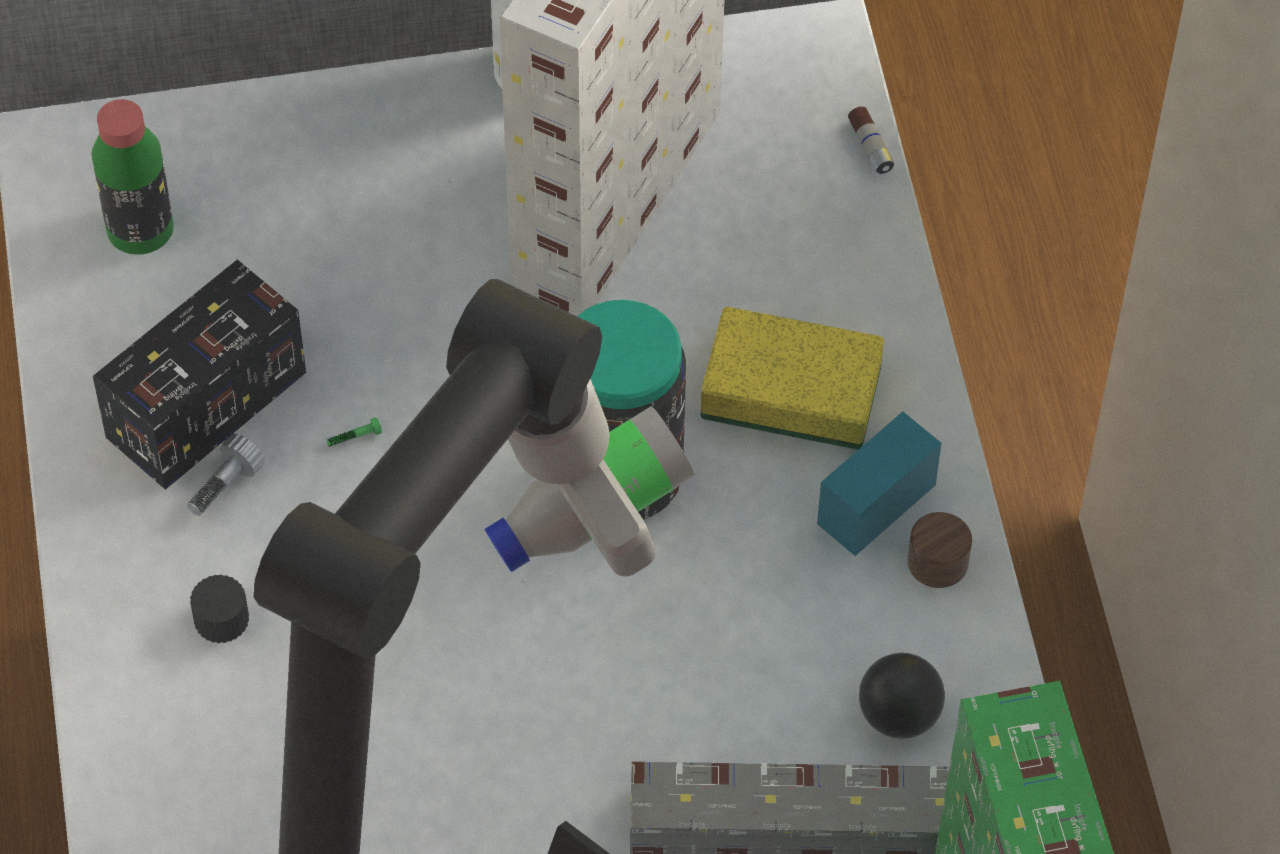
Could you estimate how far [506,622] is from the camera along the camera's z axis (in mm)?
2367

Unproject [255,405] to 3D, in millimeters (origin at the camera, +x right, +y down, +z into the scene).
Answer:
(-251, -14, 2440)

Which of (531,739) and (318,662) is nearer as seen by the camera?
(318,662)

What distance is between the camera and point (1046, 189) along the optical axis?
354.3 centimetres

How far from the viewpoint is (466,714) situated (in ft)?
7.65

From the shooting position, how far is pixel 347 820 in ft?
6.47

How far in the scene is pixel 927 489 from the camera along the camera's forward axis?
241.6 centimetres

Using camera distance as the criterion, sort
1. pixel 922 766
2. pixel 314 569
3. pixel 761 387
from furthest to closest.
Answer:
pixel 761 387 → pixel 922 766 → pixel 314 569

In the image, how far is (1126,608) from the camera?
320.7cm

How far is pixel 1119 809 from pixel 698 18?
102.6 cm

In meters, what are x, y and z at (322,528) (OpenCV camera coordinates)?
(-0.156, 0.050, 1.836)

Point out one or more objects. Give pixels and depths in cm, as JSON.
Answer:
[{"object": "box", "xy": [200, 373], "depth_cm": 237.6}]

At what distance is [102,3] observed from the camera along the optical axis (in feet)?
8.41

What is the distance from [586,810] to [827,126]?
55.0 cm

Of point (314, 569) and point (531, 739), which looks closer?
point (314, 569)

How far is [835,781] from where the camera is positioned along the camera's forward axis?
226.4 centimetres

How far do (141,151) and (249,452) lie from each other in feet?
0.70

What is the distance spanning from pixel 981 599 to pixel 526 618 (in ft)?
0.95
